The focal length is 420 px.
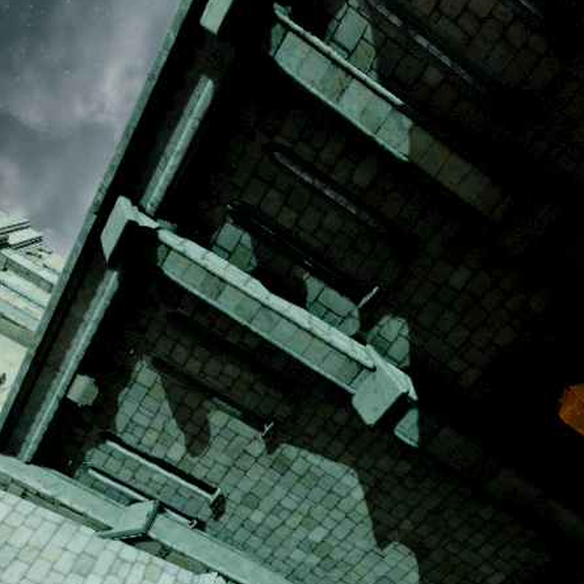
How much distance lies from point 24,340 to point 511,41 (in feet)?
40.0

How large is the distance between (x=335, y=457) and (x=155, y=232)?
498 centimetres

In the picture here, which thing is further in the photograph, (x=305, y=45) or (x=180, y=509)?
(x=180, y=509)

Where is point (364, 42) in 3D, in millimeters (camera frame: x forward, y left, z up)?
(5486, -945, 3182)

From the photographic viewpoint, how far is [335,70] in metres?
5.21

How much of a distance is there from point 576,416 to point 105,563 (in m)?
10.3

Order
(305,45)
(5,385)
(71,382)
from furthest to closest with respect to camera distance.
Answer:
(5,385)
(71,382)
(305,45)

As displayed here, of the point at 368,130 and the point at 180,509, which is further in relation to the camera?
the point at 180,509

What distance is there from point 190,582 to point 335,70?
9.22m

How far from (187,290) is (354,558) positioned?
6.38m

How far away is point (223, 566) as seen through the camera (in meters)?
8.24

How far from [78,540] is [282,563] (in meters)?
4.01

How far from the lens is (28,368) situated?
7304 mm

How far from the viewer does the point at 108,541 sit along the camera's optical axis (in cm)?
808

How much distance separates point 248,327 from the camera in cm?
644

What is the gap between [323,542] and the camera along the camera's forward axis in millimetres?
8228

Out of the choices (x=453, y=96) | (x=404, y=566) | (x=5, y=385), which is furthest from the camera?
(x=5, y=385)

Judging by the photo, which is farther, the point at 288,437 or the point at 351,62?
the point at 288,437

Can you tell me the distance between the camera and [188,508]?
8.50 metres

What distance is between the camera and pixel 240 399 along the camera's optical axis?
748 centimetres

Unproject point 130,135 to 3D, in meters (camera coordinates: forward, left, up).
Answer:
(5.84, 2.14, 2.07)

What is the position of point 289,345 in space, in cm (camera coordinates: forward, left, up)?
(651, 2, -85)

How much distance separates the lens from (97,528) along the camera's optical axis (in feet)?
26.6
